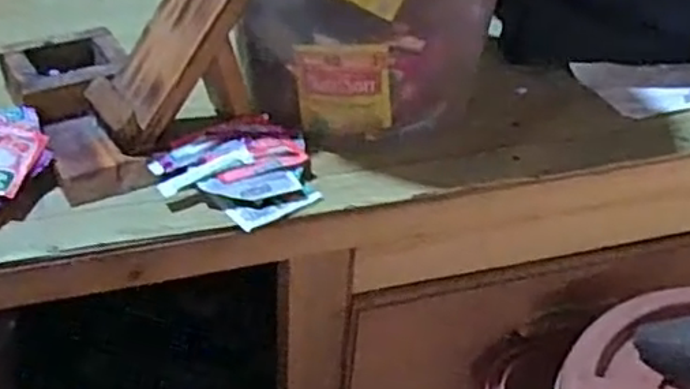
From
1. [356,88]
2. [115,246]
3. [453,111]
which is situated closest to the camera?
[115,246]

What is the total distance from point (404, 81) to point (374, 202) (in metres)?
0.104

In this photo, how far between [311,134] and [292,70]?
0.187 ft

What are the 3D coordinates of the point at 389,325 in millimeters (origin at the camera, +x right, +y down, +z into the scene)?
(37, 111, 681)

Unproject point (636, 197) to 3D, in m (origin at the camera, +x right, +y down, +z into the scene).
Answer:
(0.244, 0.002, 0.684)

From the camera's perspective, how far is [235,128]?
64.0cm

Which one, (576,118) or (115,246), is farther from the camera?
(576,118)

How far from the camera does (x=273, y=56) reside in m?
0.638

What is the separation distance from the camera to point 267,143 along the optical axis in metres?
0.628

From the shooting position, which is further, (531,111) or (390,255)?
(531,111)

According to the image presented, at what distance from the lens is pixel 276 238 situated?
1.939ft

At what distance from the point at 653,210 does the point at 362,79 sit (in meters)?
0.288

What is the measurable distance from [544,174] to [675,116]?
167 millimetres

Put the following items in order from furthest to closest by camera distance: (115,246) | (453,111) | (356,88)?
(453,111) → (356,88) → (115,246)

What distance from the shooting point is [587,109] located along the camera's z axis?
2.338 ft

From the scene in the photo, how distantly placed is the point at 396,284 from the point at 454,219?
2.90 inches

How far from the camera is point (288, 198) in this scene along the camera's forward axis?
0.595 metres

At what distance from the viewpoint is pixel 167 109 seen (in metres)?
0.608

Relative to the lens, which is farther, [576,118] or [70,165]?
[576,118]

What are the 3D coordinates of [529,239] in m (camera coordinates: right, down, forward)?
(0.153, 0.037, 0.672)

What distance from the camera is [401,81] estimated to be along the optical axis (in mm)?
639

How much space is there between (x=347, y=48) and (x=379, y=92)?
43 mm

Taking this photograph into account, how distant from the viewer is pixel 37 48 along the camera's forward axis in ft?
2.275
